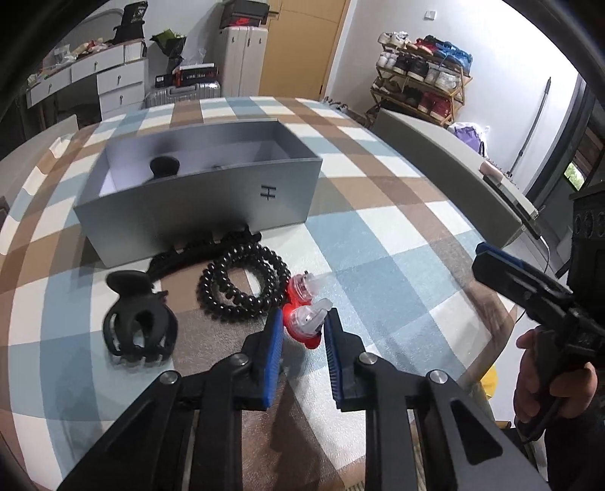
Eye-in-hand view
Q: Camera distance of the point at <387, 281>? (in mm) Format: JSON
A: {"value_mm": 185}
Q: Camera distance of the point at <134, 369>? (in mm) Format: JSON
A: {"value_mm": 102}
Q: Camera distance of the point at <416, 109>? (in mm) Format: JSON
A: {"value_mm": 1136}
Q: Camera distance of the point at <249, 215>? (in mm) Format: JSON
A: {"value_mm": 173}
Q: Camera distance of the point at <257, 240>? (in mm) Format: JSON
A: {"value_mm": 175}
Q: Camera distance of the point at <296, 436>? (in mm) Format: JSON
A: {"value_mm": 101}
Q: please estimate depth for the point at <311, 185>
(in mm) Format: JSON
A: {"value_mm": 178}
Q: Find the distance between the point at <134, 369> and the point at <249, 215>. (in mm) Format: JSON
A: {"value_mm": 138}
